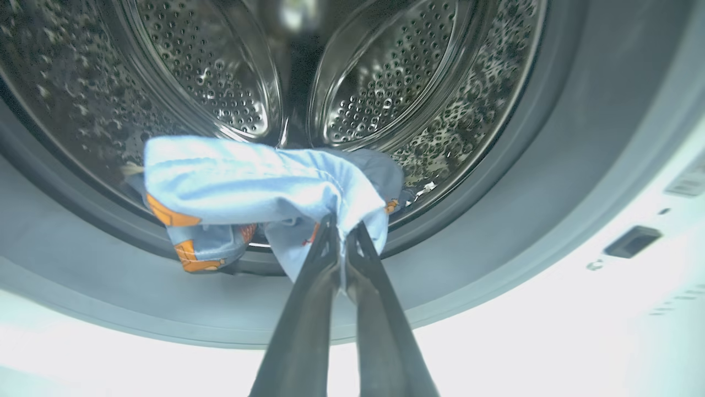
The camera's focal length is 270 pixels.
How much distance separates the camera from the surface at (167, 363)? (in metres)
It's roughly 0.213m from the lens.
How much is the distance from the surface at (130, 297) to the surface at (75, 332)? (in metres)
About 0.038m apart.
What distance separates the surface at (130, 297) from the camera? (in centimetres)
20.2cm or so.
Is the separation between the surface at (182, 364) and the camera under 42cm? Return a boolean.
true
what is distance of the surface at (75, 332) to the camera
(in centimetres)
17.8cm.
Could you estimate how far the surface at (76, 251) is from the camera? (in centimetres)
18.9cm from the camera.
